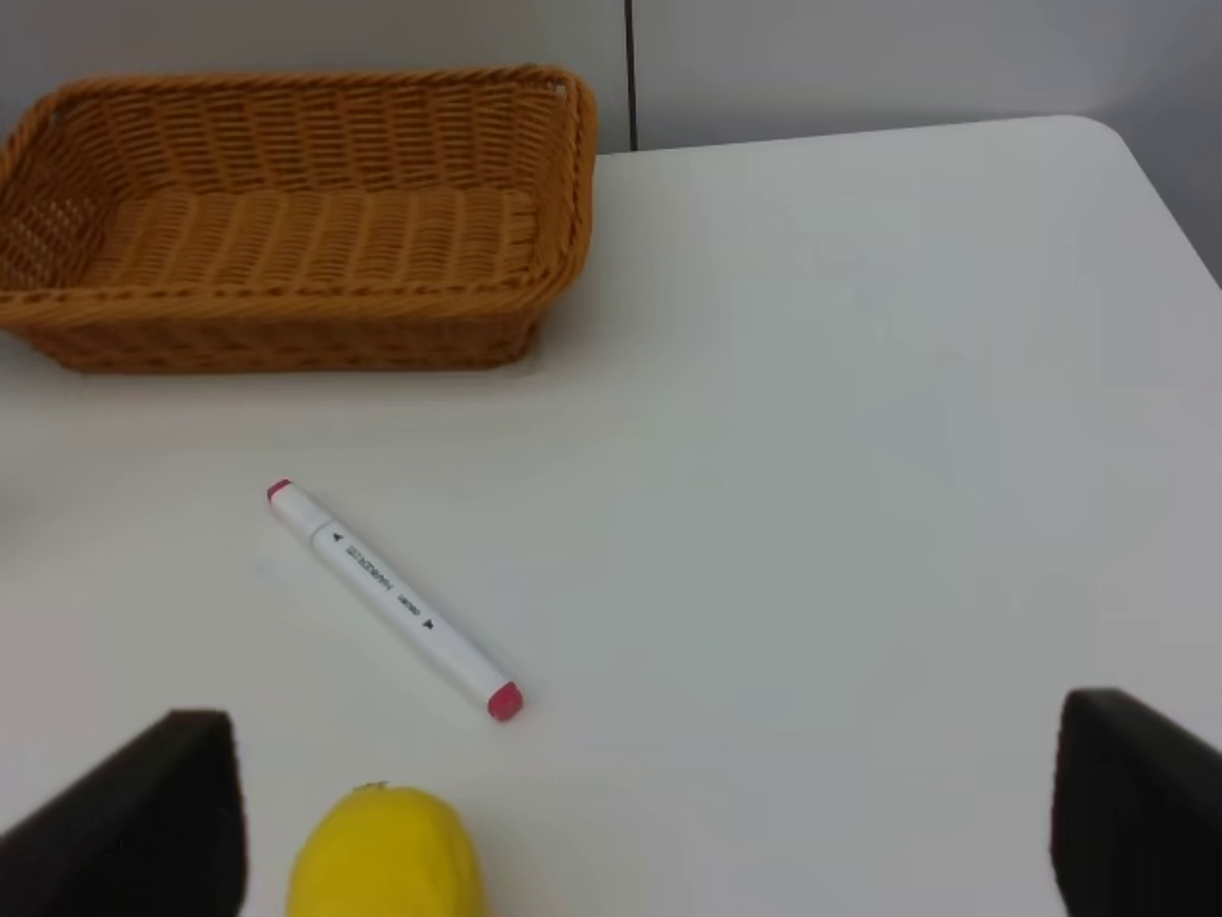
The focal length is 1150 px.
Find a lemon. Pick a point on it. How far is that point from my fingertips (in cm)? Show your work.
Where the fingertips would meet: pixel (652, 761), depth ~ 12.0 cm
Lemon: pixel (386, 856), depth ~ 33.6 cm
Forward = object depth - fingertip depth = 33.6 - 12.0 = 21.6 cm
Right of the fingertips ~ -6.9 cm
Down from the fingertips ~ 8.3 cm
Distance = sqrt(forward**2 + right**2 + down**2) = sqrt(21.6**2 + (-6.9)**2 + 8.3**2) = 24.1 cm
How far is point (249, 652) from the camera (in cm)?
44.4
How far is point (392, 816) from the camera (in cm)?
34.8
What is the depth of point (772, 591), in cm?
45.0
